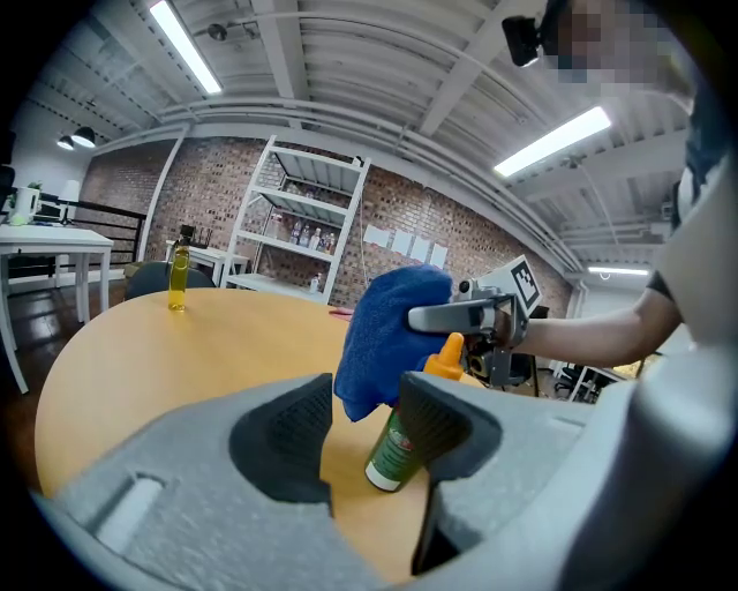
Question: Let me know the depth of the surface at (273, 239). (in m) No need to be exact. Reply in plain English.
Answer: The depth of the surface at (273, 239) is 1.36 m.

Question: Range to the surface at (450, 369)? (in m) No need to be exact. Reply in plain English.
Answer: Measured from the camera, the surface at (450, 369) is 0.12 m away.

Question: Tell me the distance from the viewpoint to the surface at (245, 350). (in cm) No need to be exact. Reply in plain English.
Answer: Seen from the camera, the surface at (245, 350) lies at a depth of 30 cm.

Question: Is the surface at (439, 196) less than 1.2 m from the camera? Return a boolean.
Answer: False

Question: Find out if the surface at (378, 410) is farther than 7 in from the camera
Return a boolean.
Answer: True

